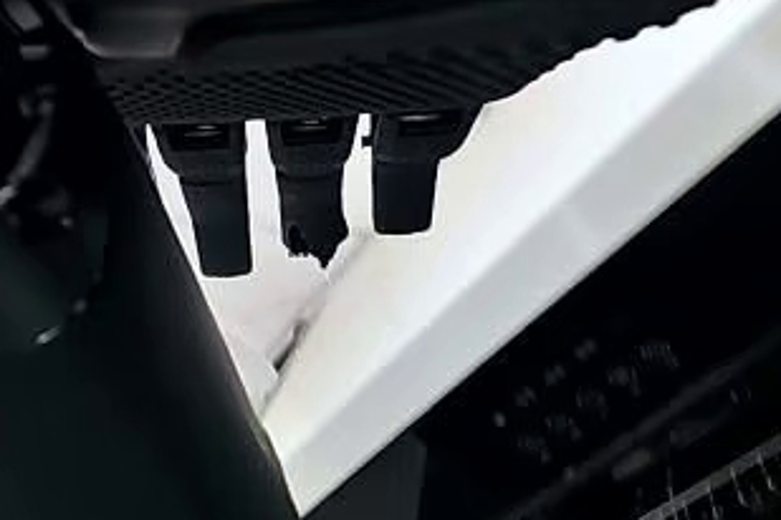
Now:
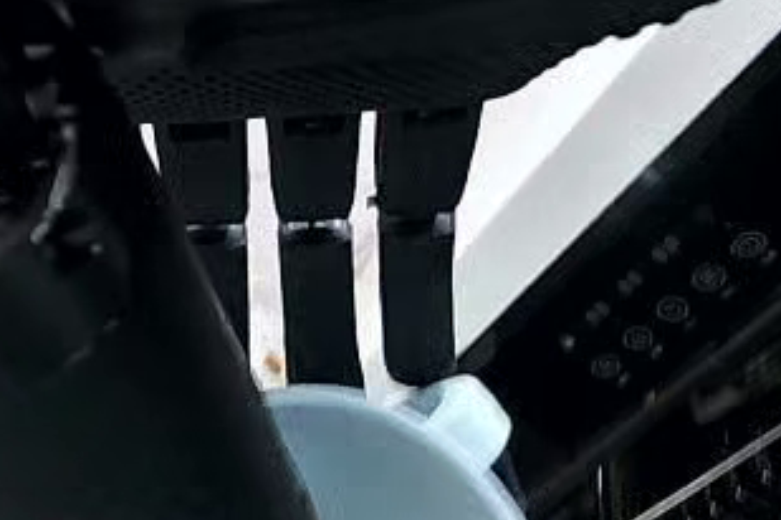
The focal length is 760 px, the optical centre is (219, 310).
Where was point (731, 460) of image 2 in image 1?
out of view
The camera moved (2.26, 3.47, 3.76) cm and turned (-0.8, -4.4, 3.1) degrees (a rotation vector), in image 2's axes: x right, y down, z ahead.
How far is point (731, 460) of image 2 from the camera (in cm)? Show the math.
Match in image 1: out of view, so can't triangulate
Depth by eye ≈ 49.8 cm
